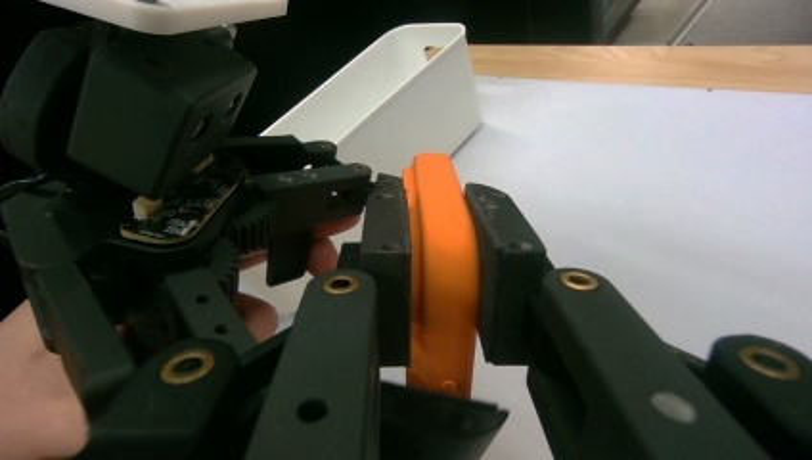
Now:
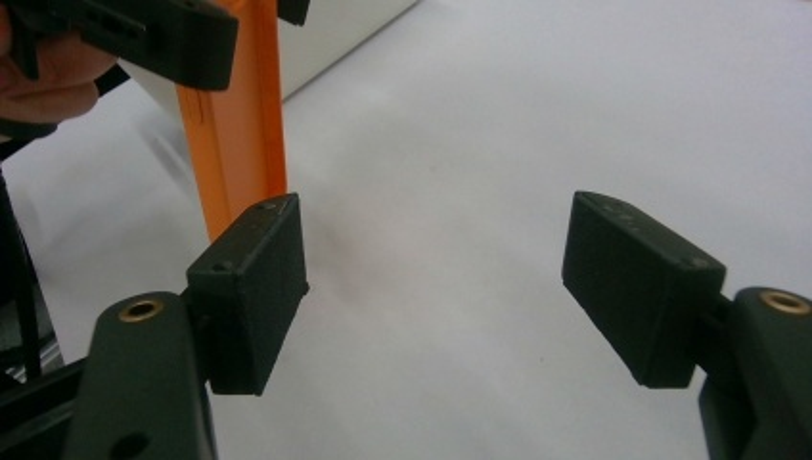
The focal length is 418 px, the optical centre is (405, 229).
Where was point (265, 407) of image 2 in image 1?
out of view
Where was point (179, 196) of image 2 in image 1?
hidden
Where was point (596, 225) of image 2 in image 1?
on the gripper
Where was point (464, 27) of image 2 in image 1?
[534, 155]
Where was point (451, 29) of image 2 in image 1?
[520, 158]
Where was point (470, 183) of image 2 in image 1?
hidden
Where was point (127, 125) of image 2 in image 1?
hidden
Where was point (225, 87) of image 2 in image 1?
moved
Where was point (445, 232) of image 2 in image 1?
hidden
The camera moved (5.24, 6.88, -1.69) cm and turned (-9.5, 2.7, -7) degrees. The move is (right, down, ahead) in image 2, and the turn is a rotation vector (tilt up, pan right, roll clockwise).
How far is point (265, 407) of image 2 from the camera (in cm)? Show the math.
In image 1: out of view, so can't triangulate
Depth ≈ 20.8 cm
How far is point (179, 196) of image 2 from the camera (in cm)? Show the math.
In image 1: hidden, so can't triangulate
Depth ≈ 32.5 cm
